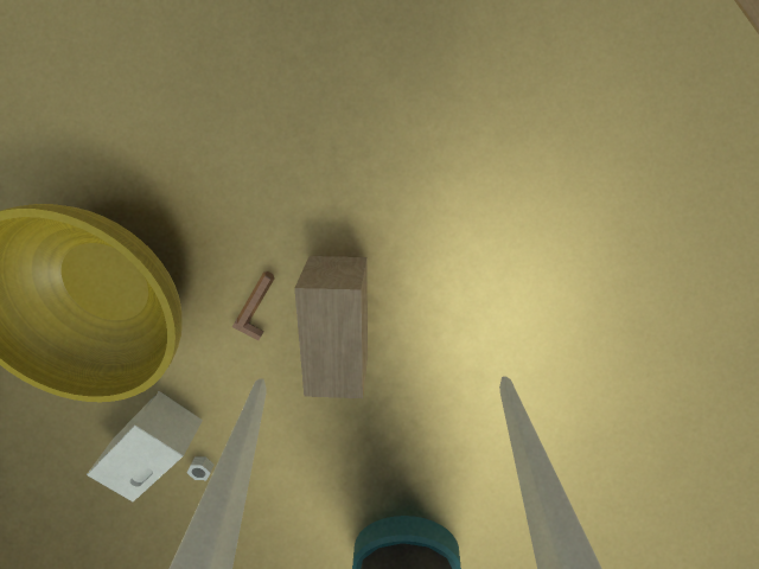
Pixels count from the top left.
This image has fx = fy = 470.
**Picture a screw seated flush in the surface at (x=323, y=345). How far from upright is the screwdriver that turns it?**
0 degrees

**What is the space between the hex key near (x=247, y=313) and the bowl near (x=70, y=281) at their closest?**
1.2 inches

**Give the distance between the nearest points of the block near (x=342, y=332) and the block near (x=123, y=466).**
4.2 inches

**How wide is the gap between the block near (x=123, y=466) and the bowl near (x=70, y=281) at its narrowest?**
1.1 inches

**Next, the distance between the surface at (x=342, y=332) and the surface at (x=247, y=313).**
2.9 inches

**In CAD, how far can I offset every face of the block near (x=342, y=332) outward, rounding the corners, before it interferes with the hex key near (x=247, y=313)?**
0.8 inches

